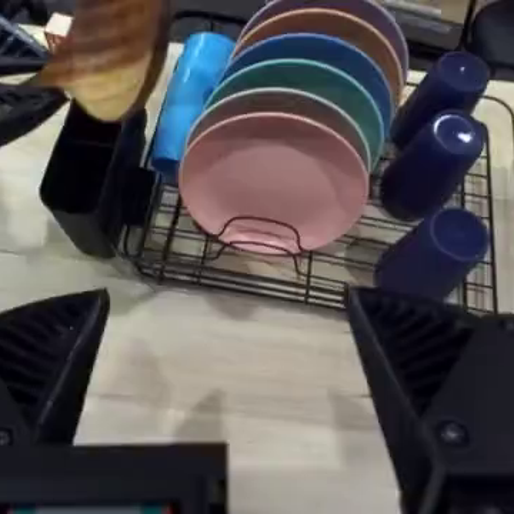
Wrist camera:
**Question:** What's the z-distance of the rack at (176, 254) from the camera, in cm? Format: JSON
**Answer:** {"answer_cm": 55.1}

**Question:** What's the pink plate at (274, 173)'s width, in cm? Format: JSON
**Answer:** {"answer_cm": 17.4}

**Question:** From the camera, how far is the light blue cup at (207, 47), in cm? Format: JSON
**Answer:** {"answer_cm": 55.3}

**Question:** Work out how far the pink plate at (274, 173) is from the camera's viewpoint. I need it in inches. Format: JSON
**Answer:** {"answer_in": 19.3}

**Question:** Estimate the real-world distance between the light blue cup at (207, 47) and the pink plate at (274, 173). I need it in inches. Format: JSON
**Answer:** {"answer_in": 6.6}

